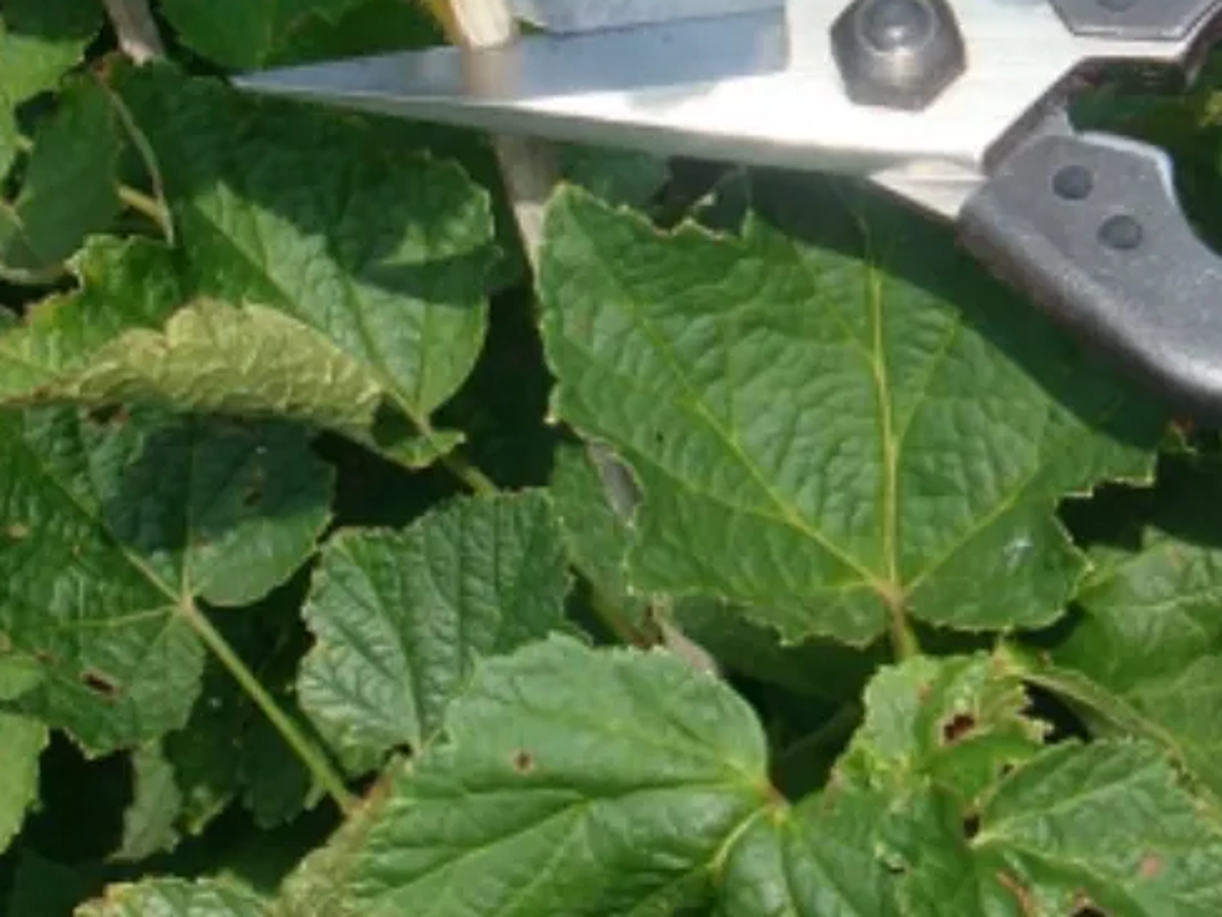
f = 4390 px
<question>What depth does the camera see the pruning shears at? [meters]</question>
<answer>0.493 m from the camera.</answer>
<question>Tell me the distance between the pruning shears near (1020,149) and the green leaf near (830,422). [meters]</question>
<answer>approx 0.045 m</answer>
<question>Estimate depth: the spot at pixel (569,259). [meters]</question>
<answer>0.499 m from the camera.</answer>
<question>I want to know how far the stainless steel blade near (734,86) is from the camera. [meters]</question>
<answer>Roughly 0.493 m.</answer>
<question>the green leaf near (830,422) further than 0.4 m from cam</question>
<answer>Yes.</answer>
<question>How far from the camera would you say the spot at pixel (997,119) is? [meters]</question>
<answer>Approximately 0.492 m.</answer>
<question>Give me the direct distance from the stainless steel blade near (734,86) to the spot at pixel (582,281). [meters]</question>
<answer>It comes to 0.029 m.</answer>
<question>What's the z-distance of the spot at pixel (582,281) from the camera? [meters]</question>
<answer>Somewhere near 0.500 m.</answer>
